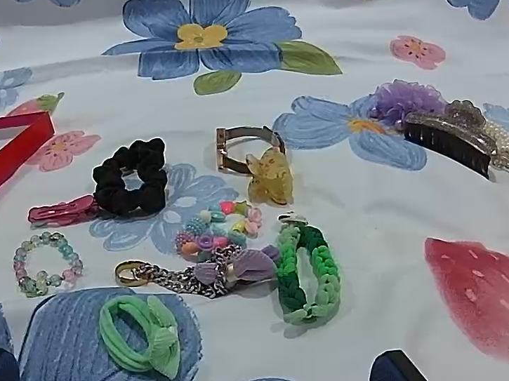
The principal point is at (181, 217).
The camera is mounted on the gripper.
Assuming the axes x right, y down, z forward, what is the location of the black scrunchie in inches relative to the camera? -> (-1.6, -2.3, 13.8)
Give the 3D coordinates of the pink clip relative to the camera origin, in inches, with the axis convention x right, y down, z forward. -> (-3.4, -0.6, 12.8)
